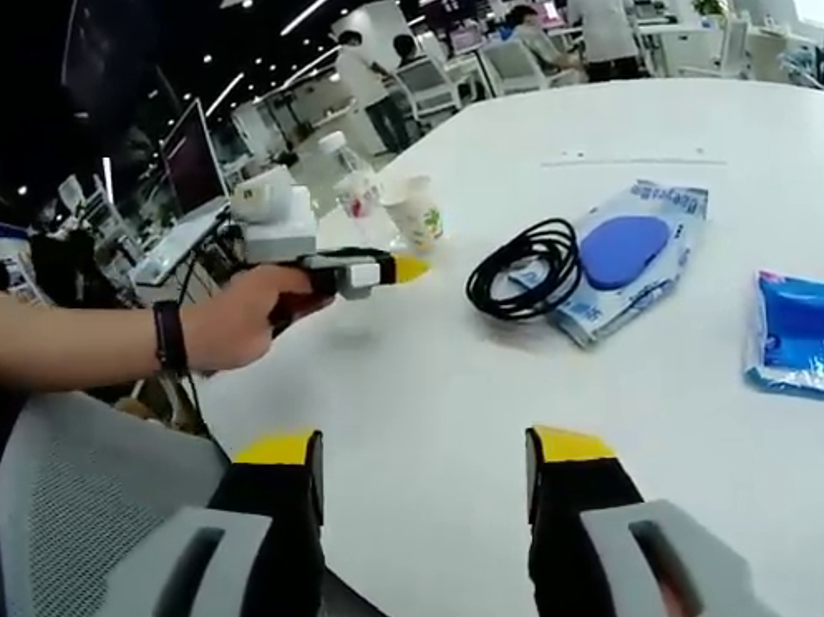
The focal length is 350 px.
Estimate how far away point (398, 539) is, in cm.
17.9
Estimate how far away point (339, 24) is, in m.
4.34
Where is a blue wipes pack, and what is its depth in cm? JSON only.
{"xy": [639, 239], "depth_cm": 27.9}
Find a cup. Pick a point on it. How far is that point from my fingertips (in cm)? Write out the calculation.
Where the fingertips would meet: pixel (451, 427), depth ≈ 12.8 cm
Cup: pixel (407, 199), depth ≈ 38.2 cm
Ahead = object depth − fingertip depth = 38.2 − 12.8 = 25.4 cm
Right of the fingertips ≈ -2.8 cm
Down from the fingertips ≈ -14.9 cm
Straight-line distance = √(ahead² + right² + down²) = √(25.4² + (-2.8)² + (-14.9)²) = 29.6 cm
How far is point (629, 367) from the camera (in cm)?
20.8
